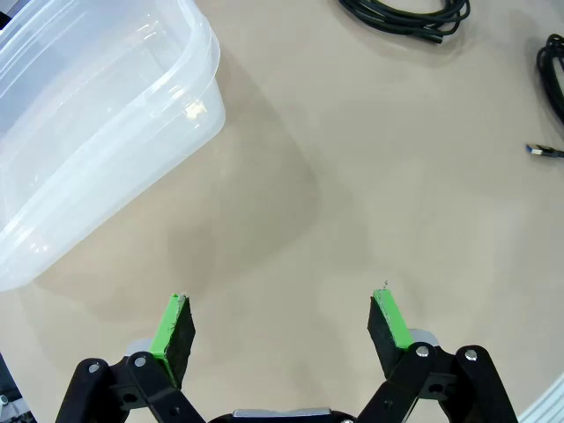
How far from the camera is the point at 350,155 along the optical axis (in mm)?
246

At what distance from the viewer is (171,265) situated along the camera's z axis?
25.2 centimetres

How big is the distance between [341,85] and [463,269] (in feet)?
0.599

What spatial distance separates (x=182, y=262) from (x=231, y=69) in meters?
0.175

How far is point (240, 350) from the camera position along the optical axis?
23.8cm

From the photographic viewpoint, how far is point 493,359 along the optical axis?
0.698 ft

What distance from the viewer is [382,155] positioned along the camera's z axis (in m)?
0.243

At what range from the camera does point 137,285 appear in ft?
0.831

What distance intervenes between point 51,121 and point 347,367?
0.380 meters

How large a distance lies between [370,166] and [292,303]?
123 millimetres

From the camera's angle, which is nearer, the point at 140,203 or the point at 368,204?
the point at 368,204

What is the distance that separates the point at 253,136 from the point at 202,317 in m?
0.154

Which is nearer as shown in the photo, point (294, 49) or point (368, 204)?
point (368, 204)

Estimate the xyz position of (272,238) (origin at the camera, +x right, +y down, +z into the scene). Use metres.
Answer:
(-0.006, 0.016, 0.245)

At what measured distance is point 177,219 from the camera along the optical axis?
0.255 m

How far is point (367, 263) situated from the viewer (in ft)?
0.772

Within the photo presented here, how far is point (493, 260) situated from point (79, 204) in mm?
319

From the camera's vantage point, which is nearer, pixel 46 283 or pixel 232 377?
pixel 232 377

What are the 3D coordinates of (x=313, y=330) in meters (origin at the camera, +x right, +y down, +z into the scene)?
(0.025, 0.087, 0.234)

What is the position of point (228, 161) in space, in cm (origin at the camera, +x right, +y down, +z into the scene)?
(-4.2, -4.5, 25.6)

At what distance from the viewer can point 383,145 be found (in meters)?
0.243
